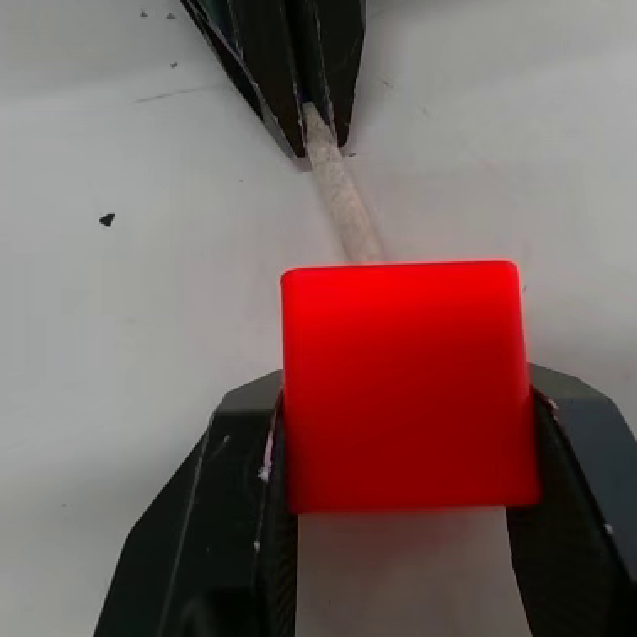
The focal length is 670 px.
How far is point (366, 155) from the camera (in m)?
0.114
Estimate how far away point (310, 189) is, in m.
0.112
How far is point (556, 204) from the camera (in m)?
0.112
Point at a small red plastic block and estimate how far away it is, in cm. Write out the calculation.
Location: (406, 371)
Endpoints: (285, 391), (528, 381)
Size in pixels = sqrt((528 - 285)^2 + (391 - 381)^2) = 243 px
Actual size ≈ 2.9 cm
Depth = focal length * actual size / size in pixels = 670 * 2.9 / 243 = 8.0 cm
